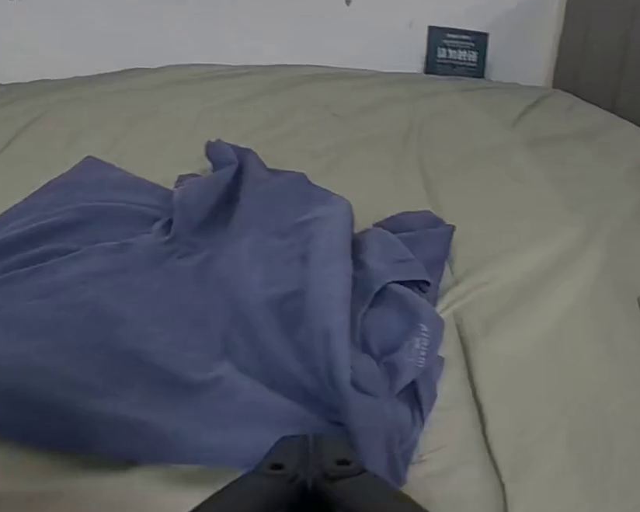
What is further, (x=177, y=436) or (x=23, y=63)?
(x=23, y=63)

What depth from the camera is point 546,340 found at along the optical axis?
31.4cm

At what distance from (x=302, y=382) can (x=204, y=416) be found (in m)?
0.060

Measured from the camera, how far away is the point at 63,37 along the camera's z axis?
41.20 inches

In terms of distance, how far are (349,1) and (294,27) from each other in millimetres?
164

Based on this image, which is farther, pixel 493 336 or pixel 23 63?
pixel 23 63

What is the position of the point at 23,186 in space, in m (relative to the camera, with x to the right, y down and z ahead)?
(-0.379, -0.089, 0.477)

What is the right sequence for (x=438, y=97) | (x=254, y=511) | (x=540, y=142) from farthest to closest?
(x=438, y=97) > (x=540, y=142) > (x=254, y=511)

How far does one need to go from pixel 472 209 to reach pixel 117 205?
0.373 m

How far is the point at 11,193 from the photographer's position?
463mm

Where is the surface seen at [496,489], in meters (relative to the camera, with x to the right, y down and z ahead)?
(0.103, 0.135, 0.221)

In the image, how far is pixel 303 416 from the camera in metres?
0.237

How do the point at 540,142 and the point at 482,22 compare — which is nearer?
the point at 540,142

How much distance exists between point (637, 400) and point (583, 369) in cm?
5.1

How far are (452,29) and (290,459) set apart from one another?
4.088 feet

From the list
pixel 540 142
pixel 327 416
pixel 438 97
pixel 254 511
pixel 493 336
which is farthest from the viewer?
pixel 438 97

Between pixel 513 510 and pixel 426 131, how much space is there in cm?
54.9

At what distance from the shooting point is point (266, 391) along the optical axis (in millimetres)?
251

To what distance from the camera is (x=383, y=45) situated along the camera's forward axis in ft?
3.653

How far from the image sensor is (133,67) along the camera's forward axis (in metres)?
1.118

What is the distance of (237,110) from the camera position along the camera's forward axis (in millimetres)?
707

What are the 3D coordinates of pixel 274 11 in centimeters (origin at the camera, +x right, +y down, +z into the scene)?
(-11.9, -65.1, 105.3)

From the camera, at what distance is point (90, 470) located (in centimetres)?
21.4
